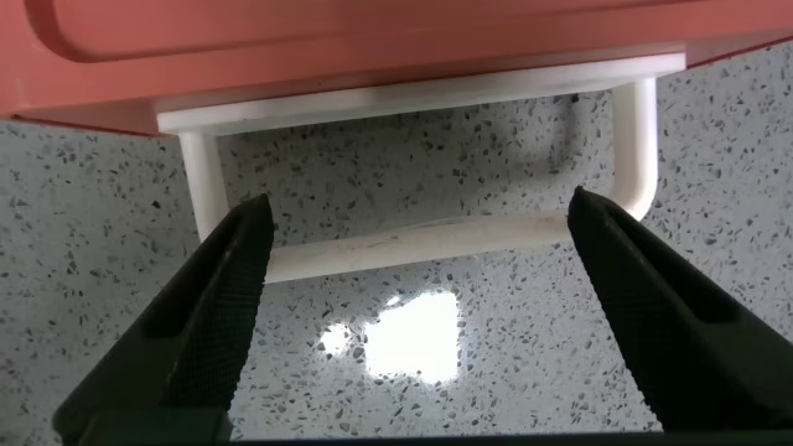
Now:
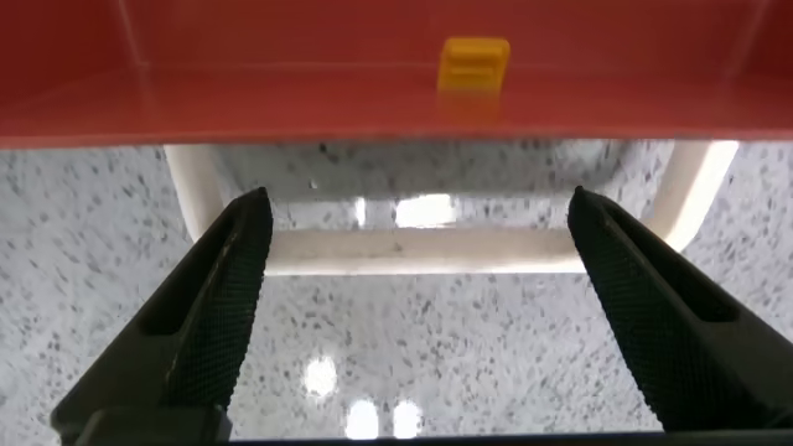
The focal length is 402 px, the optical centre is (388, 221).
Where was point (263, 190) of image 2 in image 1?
on the gripper
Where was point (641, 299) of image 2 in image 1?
on the gripper
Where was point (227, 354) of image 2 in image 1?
on the gripper
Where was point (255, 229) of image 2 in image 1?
on the gripper
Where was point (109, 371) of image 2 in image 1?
on the gripper
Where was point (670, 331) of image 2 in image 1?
on the gripper
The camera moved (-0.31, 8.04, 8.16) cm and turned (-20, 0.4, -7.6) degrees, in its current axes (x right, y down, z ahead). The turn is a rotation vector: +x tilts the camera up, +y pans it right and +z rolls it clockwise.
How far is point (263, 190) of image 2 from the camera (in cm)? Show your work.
In image 1: it moves with the camera, so can't triangulate
Depth ≈ 11.5 cm
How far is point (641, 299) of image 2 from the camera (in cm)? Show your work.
In image 1: it moves with the camera, so can't triangulate
Depth ≈ 8.4 cm
